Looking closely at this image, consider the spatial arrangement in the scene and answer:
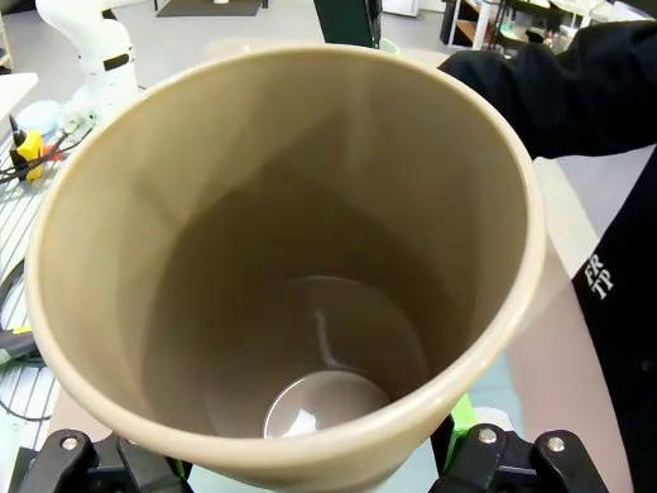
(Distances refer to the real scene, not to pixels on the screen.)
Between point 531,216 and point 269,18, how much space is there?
3.85 meters

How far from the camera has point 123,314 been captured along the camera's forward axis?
0.10m

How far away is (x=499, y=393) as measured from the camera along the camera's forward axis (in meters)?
0.43

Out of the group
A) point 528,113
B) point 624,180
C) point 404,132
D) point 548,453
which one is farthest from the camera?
point 624,180

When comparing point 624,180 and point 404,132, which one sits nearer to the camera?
point 404,132

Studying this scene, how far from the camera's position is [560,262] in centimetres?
57.3

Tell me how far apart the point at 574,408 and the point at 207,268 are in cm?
45.4

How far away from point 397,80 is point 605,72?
43.5 cm

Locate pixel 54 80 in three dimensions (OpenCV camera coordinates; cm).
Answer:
(-184.0, -112.0, 256.8)

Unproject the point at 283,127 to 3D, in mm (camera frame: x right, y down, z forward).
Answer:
(-11, -31, 115)

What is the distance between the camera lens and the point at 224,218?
12.4cm

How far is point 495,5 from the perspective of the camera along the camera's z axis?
2.55 m

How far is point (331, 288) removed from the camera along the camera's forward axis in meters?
0.15

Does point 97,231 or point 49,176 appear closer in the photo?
point 97,231

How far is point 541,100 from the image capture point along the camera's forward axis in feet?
1.45

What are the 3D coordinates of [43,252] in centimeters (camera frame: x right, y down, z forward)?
(-5.3, 0.1, 7.3)

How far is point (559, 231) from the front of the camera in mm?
1919

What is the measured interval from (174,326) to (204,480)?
0.28m

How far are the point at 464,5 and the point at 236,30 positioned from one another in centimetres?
175.5

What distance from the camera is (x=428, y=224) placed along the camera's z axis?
11.3 centimetres

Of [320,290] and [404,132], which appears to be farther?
[320,290]

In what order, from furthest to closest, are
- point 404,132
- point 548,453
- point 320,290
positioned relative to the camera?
point 320,290 → point 404,132 → point 548,453

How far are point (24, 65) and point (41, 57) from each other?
14.8 centimetres
